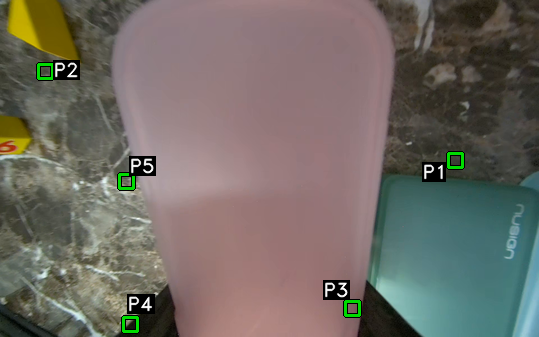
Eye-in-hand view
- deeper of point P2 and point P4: Point P2.
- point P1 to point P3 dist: 11.0 cm.
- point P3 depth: 8.3 cm.
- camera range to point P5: 18.7 cm.
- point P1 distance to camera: 12.0 cm.
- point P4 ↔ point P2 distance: 27.1 cm.
